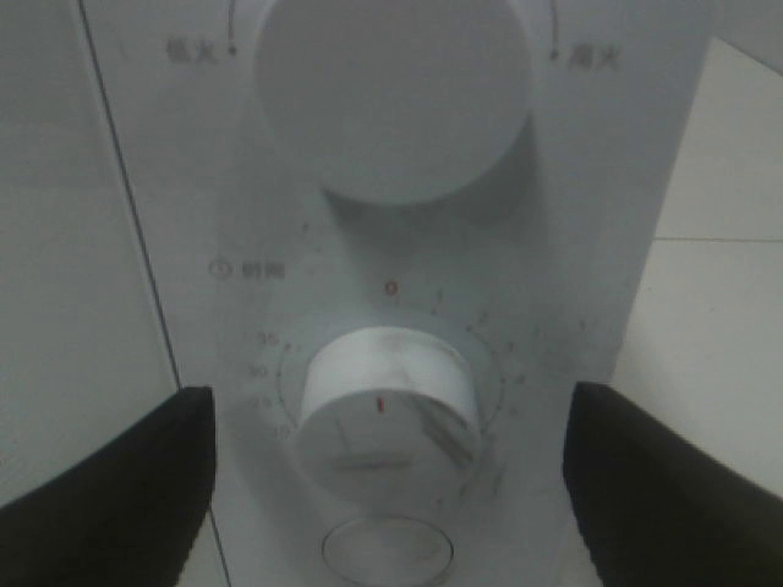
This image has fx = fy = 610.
In the direction the fingers point, how far is the round button ahead of the jaws? (Unit: cm) Roughly is fine.
Answer: 3
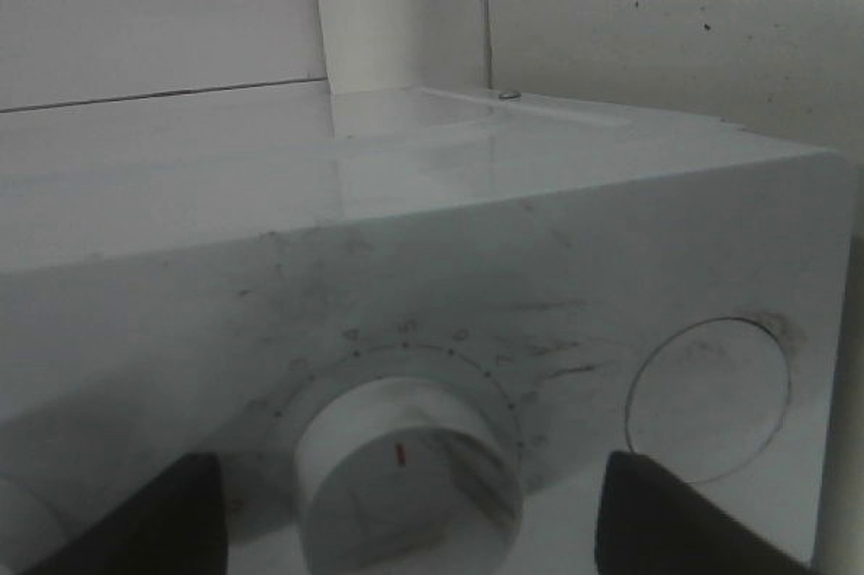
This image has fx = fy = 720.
In the direction the fingers point, how far is the round button ahead of the jaws? (Unit: cm) Roughly is fine.
Answer: 2
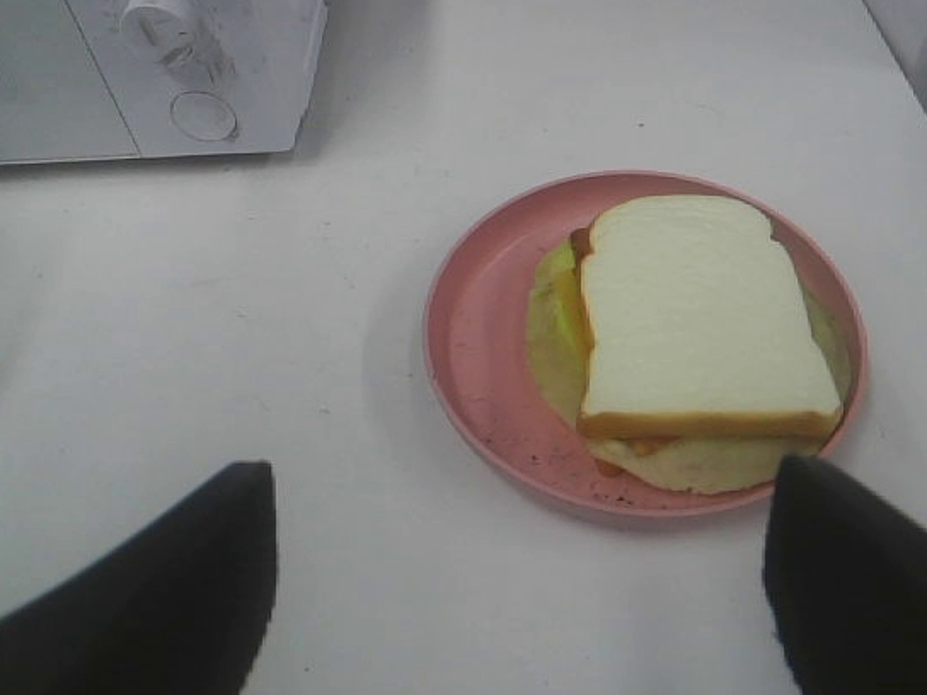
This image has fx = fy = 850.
In the direction the fingers point, how far is the round pink plate at (479, 351) ahead of the jaws? (Unit: cm) Roughly is fine.
Answer: 29
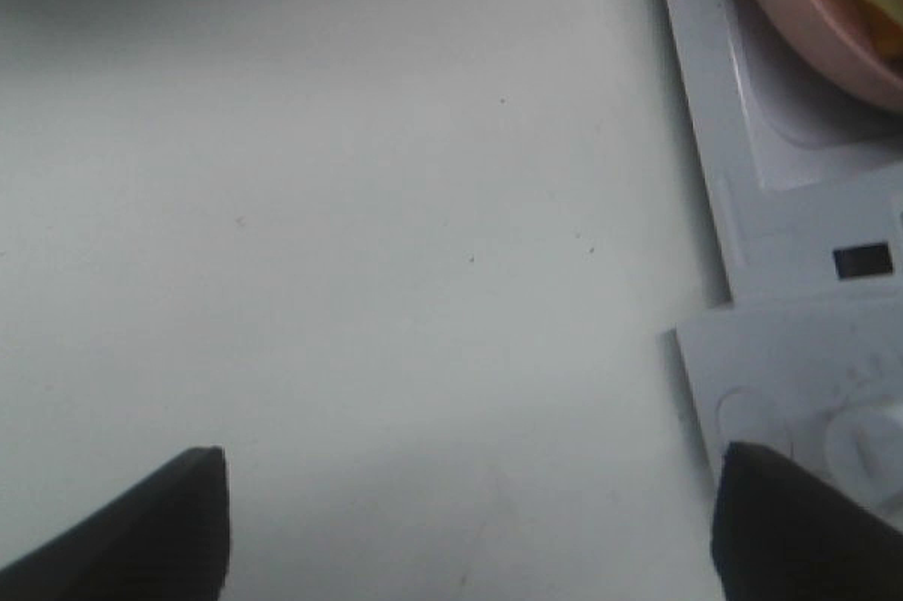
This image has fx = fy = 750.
In the direction the fingers point, how far is the sandwich at (902, 5) ahead of the jaws? (Unit: cm) Roughly is fine.
Answer: 23
